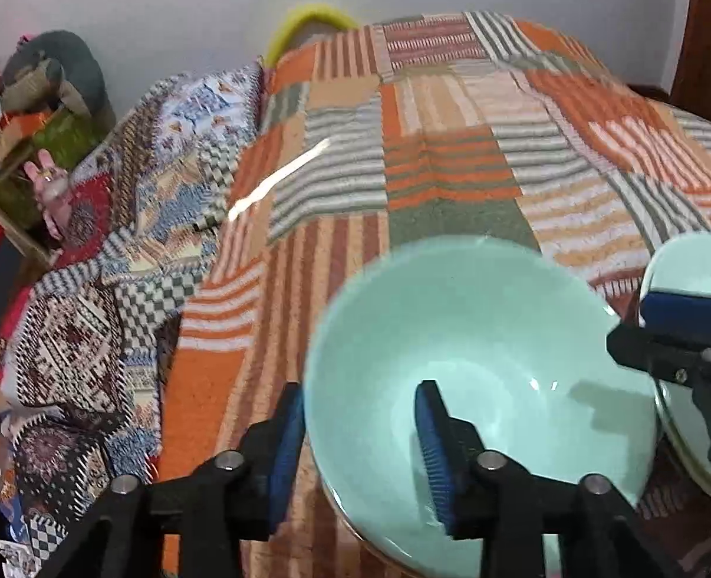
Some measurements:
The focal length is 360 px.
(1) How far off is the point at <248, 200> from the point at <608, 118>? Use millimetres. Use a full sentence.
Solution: The direct distance between the point at <608, 118> and the point at <248, 200> works out to 442 millimetres.
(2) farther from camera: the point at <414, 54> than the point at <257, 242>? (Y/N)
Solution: Y
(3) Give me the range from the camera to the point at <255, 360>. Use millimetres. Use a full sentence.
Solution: The point at <255, 360> appears at a camera distance of 254 millimetres.
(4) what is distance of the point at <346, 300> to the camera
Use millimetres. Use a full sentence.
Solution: The point at <346, 300> appears at a camera distance of 149 millimetres.
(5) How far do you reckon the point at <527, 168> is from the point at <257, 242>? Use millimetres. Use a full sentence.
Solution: distance from the point at <527, 168> to the point at <257, 242> is roughly 268 millimetres
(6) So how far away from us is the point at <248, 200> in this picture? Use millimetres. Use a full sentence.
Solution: From the lens, the point at <248, 200> is about 420 millimetres away.
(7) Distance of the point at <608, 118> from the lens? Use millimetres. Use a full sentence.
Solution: The point at <608, 118> has a depth from the camera of 307 millimetres.
